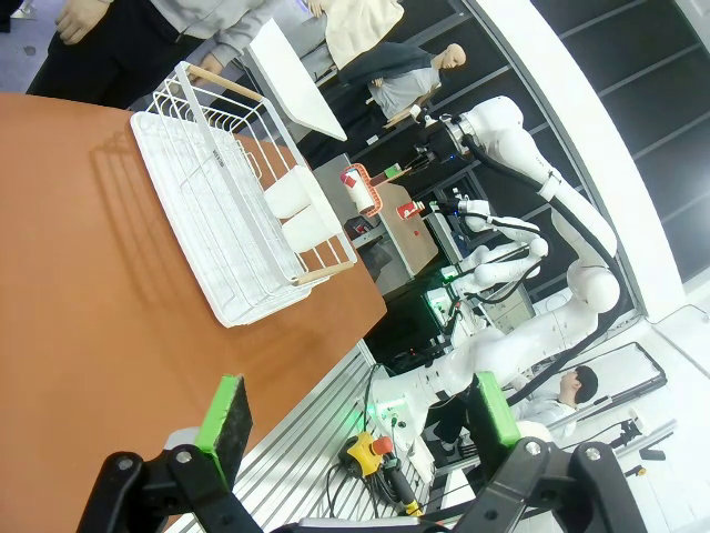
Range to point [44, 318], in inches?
~12.2 inches
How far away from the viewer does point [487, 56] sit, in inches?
~140.6 inches
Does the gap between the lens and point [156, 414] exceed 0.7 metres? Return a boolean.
False
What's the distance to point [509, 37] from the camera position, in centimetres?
~339.3 centimetres
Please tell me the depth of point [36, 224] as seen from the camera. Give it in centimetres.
~33.4 centimetres
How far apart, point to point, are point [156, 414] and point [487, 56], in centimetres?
~427.7 centimetres
